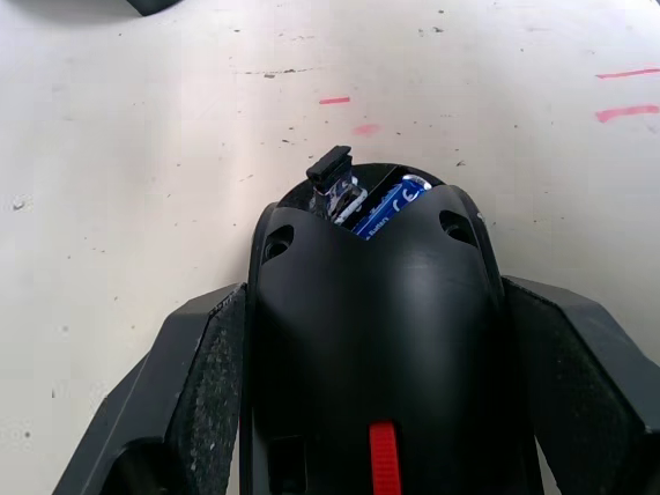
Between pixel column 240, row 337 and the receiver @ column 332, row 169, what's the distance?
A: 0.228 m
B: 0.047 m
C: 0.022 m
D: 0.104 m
B
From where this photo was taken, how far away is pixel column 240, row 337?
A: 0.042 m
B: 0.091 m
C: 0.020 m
B
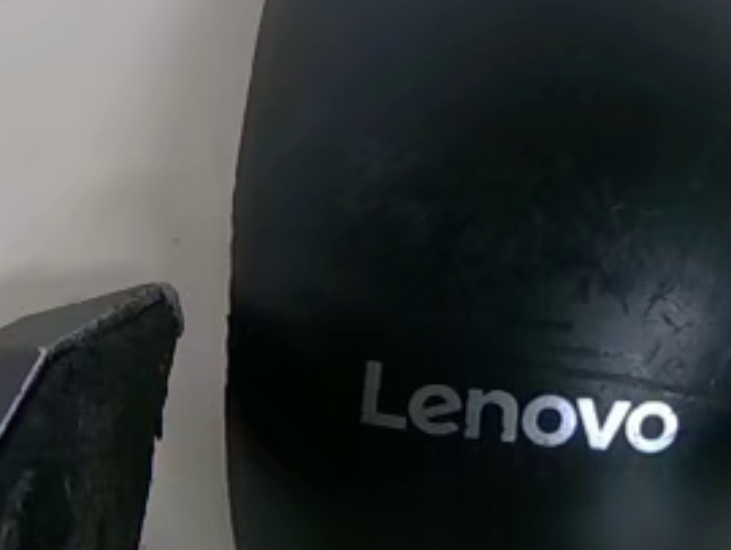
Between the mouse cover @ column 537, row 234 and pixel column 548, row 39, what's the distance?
0.019 m
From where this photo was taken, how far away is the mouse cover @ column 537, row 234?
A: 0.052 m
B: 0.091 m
B
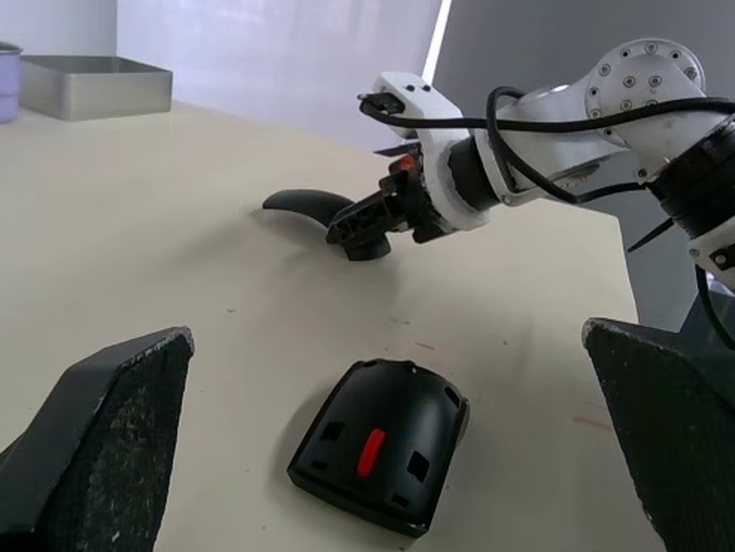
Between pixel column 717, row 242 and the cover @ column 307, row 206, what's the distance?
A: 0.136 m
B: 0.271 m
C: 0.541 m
B
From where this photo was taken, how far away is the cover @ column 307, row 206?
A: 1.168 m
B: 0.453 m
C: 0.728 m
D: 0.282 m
B
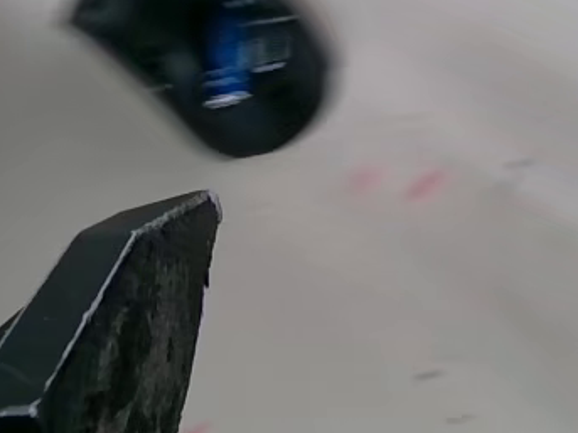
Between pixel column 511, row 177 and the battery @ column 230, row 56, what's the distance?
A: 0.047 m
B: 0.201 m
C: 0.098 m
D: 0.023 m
C
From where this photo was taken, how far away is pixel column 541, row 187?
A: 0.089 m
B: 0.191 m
B
